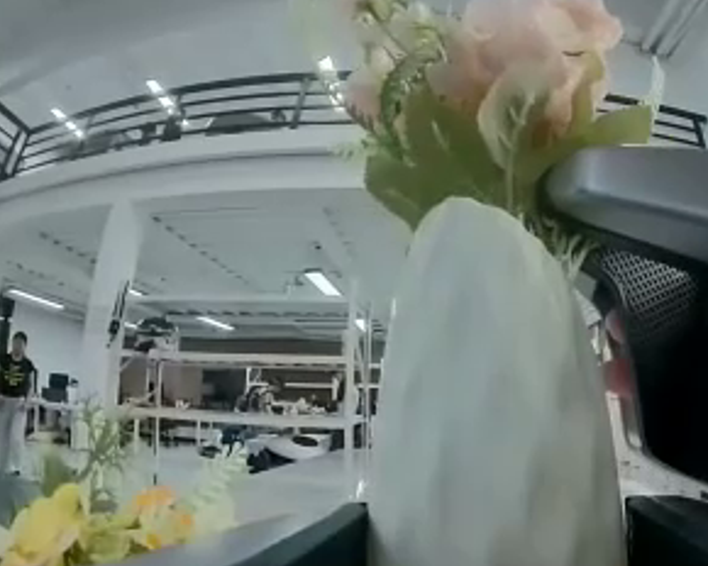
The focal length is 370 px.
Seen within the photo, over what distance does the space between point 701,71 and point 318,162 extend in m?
3.953

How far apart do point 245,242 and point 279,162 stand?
5.706ft

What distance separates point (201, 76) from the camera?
538.2 cm

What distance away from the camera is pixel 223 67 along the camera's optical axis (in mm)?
5203

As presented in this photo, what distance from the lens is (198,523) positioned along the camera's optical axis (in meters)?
0.156

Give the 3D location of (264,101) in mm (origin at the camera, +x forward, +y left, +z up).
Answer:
(3515, 898, 1681)

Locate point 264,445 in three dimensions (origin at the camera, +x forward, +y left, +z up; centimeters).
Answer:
(249.3, 65.3, -107.4)

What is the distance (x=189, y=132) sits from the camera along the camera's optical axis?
3.621 metres

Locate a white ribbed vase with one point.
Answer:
(494, 557)

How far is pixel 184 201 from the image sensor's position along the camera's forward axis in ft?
10.283

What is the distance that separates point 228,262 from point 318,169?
2587mm

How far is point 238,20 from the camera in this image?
4390mm

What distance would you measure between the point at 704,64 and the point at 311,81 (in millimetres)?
3963

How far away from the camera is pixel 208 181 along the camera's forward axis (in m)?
2.980

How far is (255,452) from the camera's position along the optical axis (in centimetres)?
246.5
